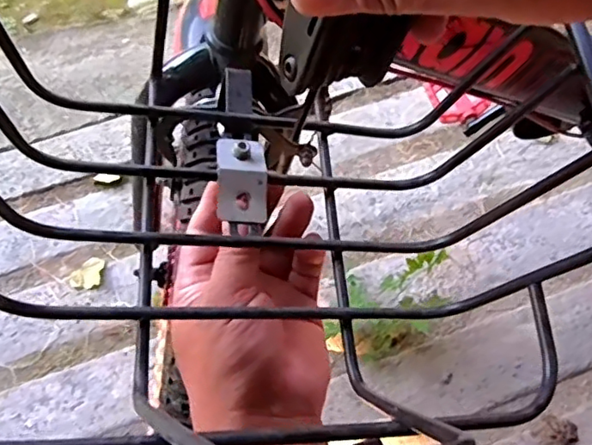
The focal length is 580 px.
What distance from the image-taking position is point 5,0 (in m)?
1.40

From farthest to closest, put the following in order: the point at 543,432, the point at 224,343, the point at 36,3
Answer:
the point at 36,3
the point at 543,432
the point at 224,343

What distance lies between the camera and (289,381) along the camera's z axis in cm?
29.9

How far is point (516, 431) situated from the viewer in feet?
2.41

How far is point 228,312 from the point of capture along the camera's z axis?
26.7cm

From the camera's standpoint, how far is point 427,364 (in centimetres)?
80.5

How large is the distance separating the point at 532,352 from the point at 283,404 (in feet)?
2.00

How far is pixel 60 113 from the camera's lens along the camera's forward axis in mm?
1132

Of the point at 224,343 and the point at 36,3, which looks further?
the point at 36,3

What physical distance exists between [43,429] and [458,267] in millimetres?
649

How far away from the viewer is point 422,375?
31.42 inches

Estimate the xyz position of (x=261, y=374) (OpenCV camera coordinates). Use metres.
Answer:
(-0.017, 0.076, 0.288)

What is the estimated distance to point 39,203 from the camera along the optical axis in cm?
100.4

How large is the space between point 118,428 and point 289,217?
0.63m

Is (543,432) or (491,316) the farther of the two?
(491,316)

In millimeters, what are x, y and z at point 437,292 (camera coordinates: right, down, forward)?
(211, 104, 857)

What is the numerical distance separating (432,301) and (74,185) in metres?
0.65

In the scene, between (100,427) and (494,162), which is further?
(494,162)

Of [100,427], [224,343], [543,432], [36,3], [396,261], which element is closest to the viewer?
[224,343]

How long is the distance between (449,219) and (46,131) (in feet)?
2.50

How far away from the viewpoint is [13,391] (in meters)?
0.83

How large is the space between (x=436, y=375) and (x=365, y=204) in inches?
11.78

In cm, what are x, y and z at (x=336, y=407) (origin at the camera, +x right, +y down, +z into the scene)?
(5.5, 25.2, 78.4)
